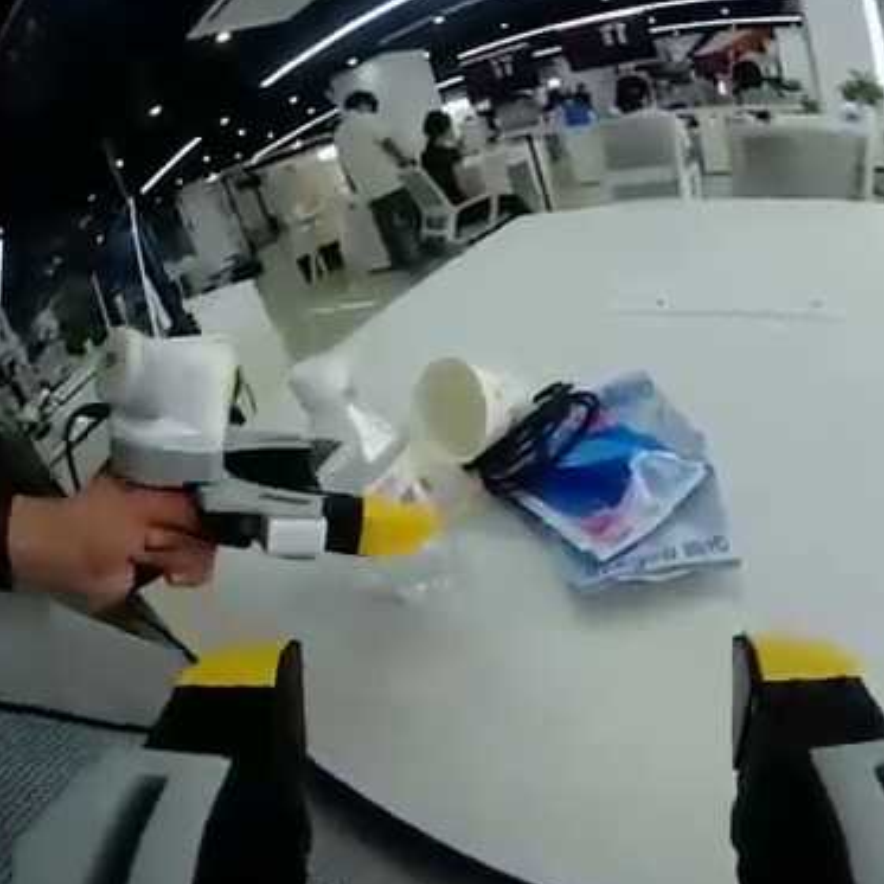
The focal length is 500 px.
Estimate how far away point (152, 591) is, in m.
0.399
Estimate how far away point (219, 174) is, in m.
4.792
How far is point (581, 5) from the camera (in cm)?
407.5
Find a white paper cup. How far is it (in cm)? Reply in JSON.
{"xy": [470, 404], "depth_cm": 35.1}
